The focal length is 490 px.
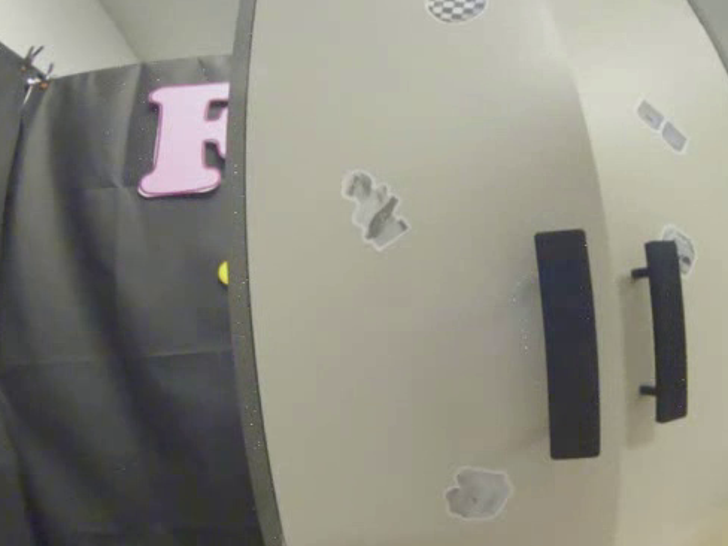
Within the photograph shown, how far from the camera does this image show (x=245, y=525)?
2.704 feet

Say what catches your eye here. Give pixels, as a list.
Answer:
- shoe cabinet [403,379]

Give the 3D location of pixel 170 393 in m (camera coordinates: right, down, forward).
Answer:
(-0.396, 0.266, 0.884)

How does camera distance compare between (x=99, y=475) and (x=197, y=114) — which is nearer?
(x=99, y=475)

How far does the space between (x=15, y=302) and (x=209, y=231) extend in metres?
0.486

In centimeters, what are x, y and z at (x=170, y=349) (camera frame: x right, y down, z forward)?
(-40.0, 17.0, 91.2)

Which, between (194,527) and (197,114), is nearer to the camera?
(194,527)

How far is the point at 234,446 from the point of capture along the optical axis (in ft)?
2.878

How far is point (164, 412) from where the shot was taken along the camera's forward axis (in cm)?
86.7

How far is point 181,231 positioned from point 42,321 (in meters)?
0.384

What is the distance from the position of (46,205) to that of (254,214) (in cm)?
91.0

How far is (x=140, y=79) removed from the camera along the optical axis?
1109 millimetres

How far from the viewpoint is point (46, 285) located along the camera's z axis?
881 mm

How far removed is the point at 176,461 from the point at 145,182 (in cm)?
70.6

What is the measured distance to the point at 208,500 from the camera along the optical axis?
82.6cm

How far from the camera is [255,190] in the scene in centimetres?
34.3

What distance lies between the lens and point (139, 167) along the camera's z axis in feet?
3.368
